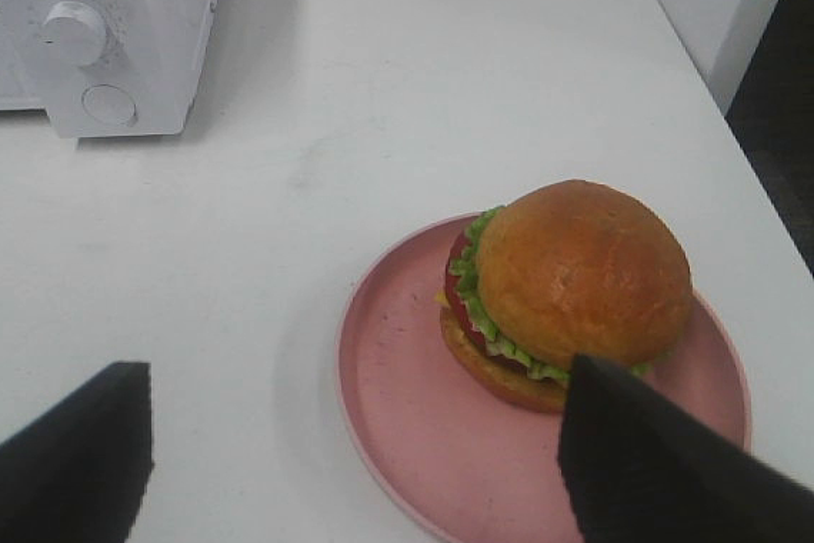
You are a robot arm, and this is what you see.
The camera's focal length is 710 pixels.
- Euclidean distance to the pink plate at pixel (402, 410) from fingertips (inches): 10.7
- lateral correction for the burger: right
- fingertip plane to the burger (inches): 7.4
